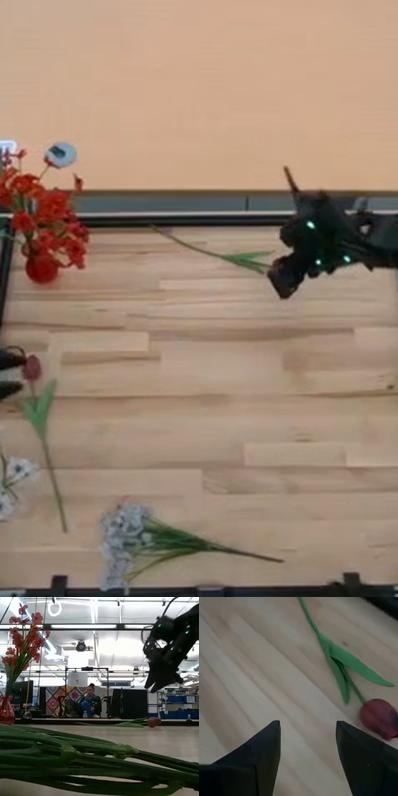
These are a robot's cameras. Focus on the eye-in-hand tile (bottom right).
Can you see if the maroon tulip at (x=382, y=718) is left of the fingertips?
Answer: No.
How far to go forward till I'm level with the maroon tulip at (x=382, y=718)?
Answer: About 6.5 centimeters, forward only.
